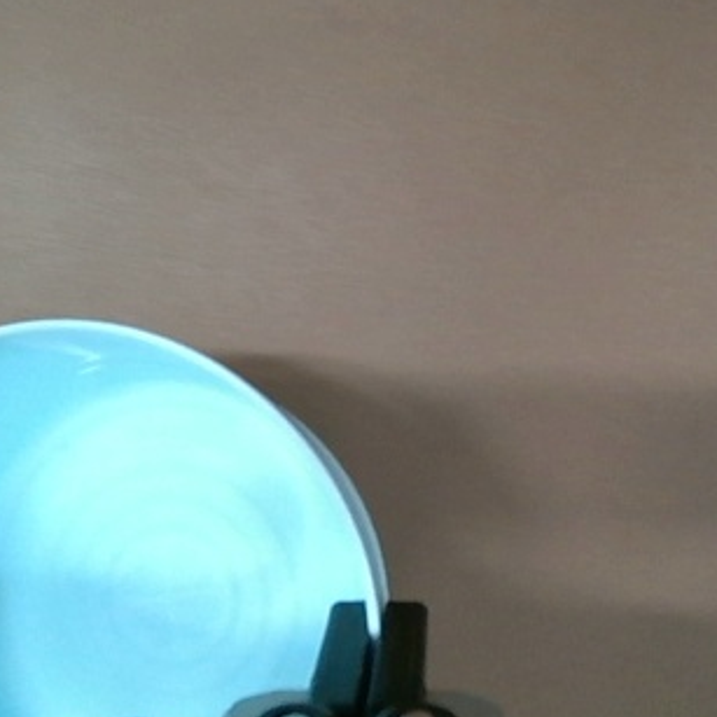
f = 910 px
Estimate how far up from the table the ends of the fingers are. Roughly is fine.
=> 0.04 meters.
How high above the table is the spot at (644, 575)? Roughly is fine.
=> 0.00 meters.
